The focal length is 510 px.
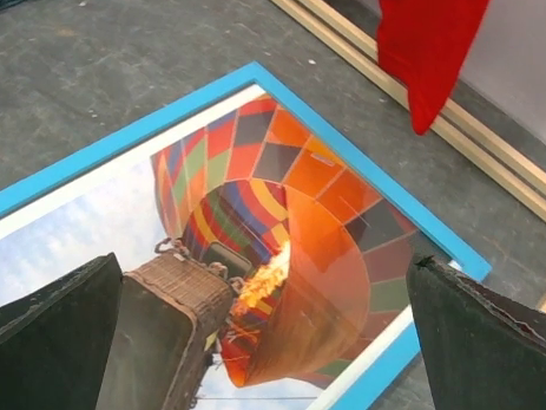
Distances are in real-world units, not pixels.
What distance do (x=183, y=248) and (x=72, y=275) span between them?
0.325 m

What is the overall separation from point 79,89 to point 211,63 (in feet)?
0.497

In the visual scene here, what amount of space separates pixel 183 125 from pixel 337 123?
0.574ft

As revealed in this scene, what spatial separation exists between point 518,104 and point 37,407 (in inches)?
26.29

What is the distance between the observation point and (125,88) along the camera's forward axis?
552 millimetres

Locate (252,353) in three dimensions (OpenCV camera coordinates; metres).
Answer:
(-0.016, 0.118, 0.403)

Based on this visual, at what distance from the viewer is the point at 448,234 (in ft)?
1.626

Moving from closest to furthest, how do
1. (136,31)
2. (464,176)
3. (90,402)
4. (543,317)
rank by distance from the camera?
(543,317) < (90,402) < (464,176) < (136,31)

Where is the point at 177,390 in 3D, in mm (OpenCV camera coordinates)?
(-71, 138, 378)

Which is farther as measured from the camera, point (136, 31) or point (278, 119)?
point (136, 31)

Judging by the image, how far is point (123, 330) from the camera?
15.58 inches

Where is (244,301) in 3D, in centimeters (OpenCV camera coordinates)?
(-2.4, 8.1, 42.7)

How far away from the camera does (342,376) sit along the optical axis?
40.5cm

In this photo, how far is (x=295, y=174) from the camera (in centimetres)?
51.0

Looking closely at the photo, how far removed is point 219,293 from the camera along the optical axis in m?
0.427

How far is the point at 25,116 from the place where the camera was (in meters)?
0.509

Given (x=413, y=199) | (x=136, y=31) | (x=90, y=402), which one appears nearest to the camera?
(x=90, y=402)

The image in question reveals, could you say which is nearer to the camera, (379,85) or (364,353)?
(364,353)

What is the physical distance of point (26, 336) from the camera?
0.091 m

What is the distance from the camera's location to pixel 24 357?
90 millimetres

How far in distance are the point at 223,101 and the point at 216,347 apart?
10.56 inches

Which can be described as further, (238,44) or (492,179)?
(238,44)

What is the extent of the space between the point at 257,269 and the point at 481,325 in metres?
0.353
